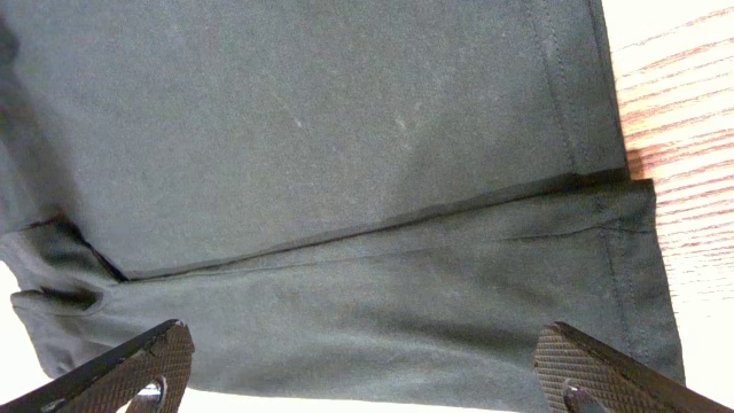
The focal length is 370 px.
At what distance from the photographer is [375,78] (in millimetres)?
177

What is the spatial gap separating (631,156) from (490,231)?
64mm

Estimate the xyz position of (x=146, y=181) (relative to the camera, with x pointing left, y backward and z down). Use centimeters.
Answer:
(16.5, -28.1, -1.8)

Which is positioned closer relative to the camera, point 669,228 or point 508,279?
point 669,228

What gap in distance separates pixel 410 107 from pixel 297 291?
0.14 meters

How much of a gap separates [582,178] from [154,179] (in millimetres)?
275

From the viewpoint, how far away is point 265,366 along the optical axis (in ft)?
0.98

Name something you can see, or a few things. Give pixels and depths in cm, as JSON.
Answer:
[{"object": "hemmed fabric", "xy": [344, 149], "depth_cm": 19.7}]

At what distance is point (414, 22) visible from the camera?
161mm

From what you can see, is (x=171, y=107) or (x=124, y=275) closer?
(x=171, y=107)

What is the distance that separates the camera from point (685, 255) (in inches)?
5.79

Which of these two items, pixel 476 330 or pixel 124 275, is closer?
pixel 476 330

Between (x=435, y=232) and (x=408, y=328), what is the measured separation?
65mm

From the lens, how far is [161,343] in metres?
0.08

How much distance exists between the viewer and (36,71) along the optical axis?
297 millimetres

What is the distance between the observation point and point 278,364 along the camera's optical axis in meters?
0.29

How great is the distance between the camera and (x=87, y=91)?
0.28 metres

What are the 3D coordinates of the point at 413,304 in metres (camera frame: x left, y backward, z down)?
(-0.028, -0.211, 0.056)
